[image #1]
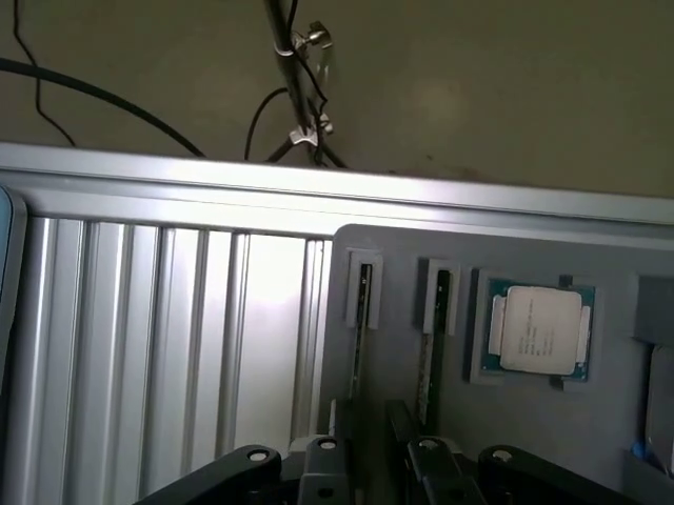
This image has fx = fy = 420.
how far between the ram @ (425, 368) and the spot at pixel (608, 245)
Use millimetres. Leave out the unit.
117
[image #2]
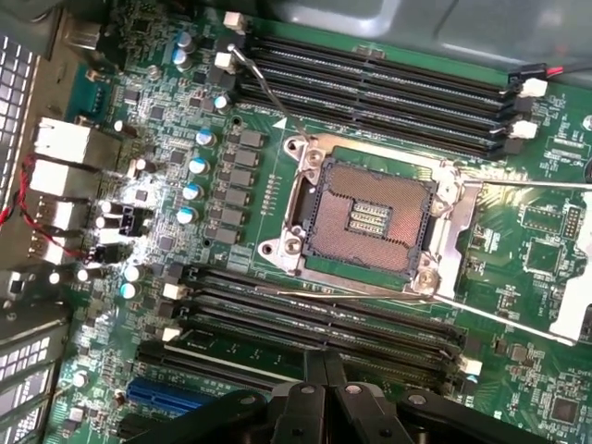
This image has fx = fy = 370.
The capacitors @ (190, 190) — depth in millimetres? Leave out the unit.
185
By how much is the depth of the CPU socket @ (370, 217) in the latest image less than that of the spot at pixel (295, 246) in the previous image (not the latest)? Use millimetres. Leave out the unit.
34
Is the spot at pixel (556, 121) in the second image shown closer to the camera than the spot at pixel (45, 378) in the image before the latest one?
Yep
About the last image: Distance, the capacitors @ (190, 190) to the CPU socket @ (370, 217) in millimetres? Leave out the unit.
94
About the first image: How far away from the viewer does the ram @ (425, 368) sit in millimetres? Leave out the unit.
205
